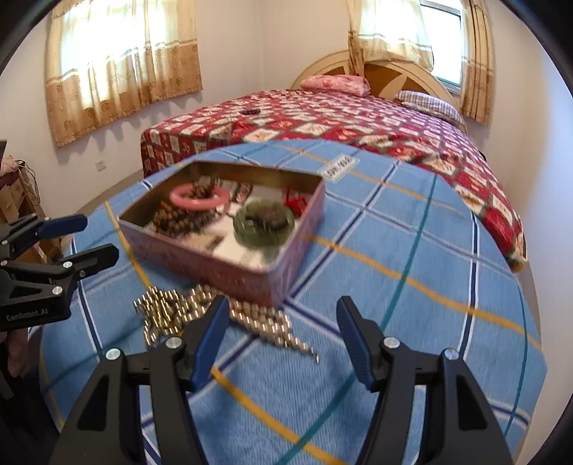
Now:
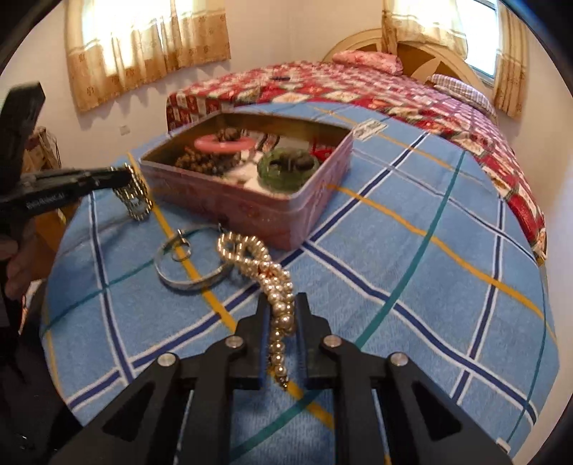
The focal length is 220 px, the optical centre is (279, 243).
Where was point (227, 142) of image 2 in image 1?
[202, 199]
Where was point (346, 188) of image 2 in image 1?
[321, 237]
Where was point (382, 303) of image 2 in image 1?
hidden
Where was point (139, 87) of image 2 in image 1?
[114, 121]
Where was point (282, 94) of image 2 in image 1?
[253, 131]
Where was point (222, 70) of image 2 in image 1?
[194, 102]
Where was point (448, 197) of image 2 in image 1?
[421, 231]
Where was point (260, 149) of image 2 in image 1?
[235, 200]
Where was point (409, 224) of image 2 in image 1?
[385, 267]
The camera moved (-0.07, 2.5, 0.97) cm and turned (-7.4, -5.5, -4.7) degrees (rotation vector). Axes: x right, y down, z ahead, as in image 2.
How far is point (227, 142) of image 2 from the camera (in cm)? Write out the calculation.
Same point in image 1: (202, 199)
Lens distortion: too large to triangulate
Estimated depth: about 22.6 cm
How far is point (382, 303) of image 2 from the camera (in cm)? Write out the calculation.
Same point in image 1: hidden, so can't triangulate
Estimated depth: about 12.7 cm
